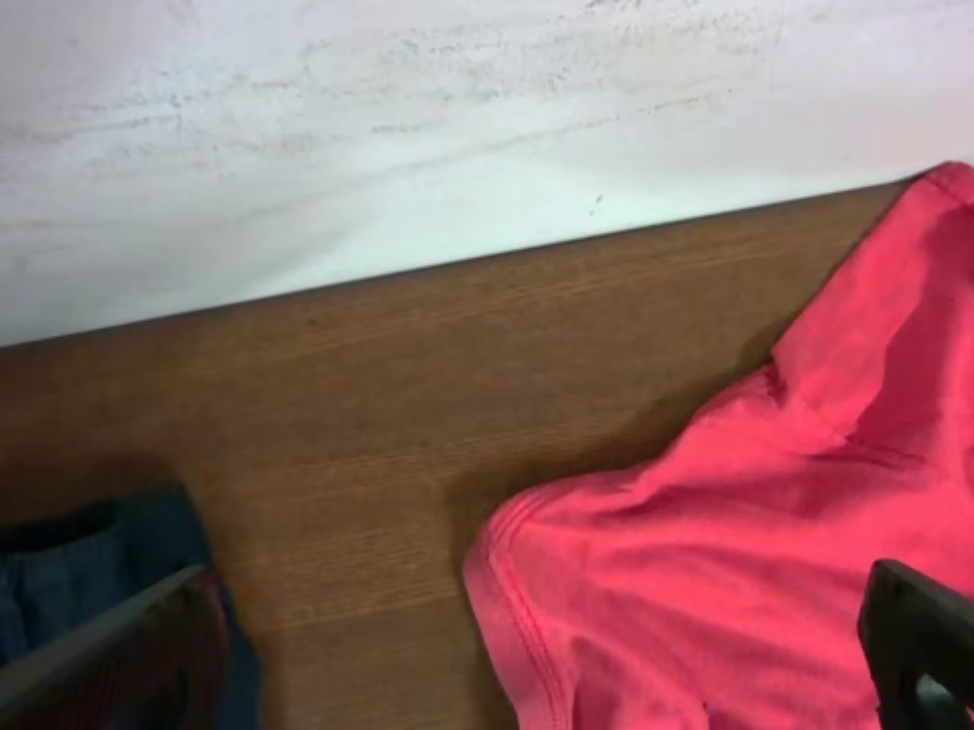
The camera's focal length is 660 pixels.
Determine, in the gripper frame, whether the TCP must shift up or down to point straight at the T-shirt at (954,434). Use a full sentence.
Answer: In gripper coordinates, the vertical direction toward the T-shirt at (954,434) is down.
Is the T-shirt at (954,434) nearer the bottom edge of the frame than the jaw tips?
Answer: No.
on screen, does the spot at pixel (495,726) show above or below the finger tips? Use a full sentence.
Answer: The spot at pixel (495,726) appears below the finger tips in the picture.
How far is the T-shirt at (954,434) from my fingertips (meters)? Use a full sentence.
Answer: The T-shirt at (954,434) is located 0.264 metres from the end effector's fingertips.
